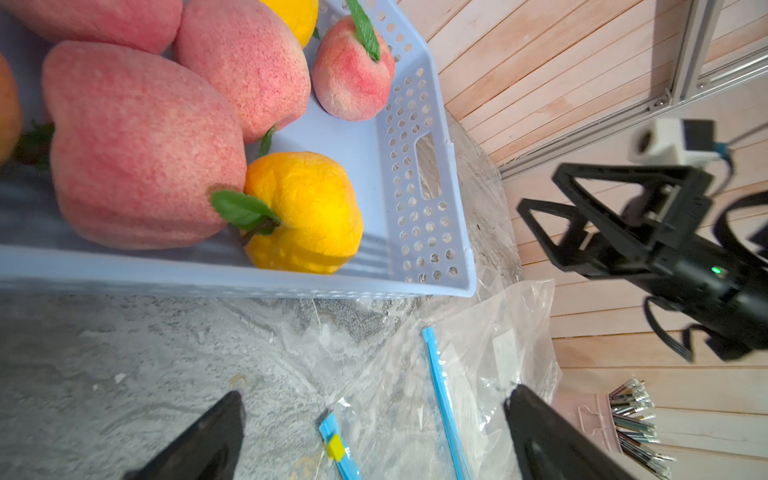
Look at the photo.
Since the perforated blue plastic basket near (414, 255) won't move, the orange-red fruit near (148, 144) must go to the right in the image to meet it.
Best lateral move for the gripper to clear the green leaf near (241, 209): right.
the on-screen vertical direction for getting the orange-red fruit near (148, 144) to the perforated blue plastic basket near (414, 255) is down
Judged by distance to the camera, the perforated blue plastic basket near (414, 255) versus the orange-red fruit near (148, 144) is farther.
